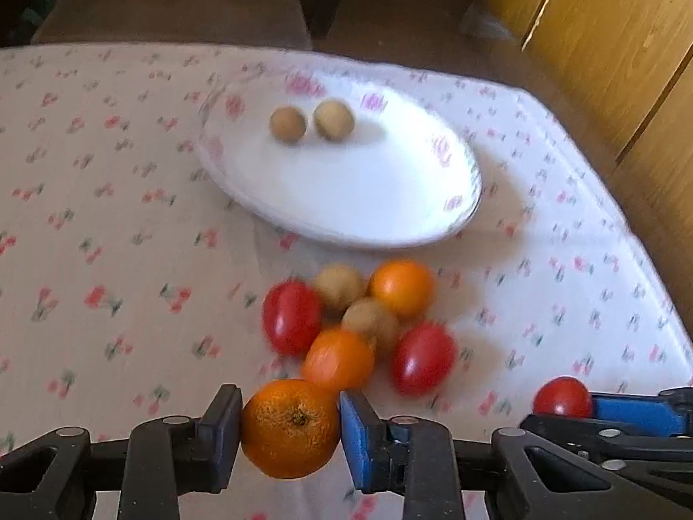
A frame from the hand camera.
With the gripper at the image centre, which of its sides is less likely to bump the cloth seen at (42, 264), right or left? Right.
If something is placed just right of the round red tomato-like fruit seen at (424, 356) in the picture, is it on the side of the round red tomato-like fruit seen at (424, 356) that faces the orange seen at (289, 423)? No.
If the camera fired its flash, would the orange seen at (289, 423) catch less of that light than the round red tomato-like fruit seen at (424, 356)? No.
If every pixel's y were replaced by height minus y, which side would the cloth seen at (42, 264) land on, right or left? Left.
Sweeping the orange seen at (289, 423) closer to the round red tomato-like fruit seen at (424, 356): fingers go on which side of the orange seen at (289, 423), left or right, in the camera view? Left.
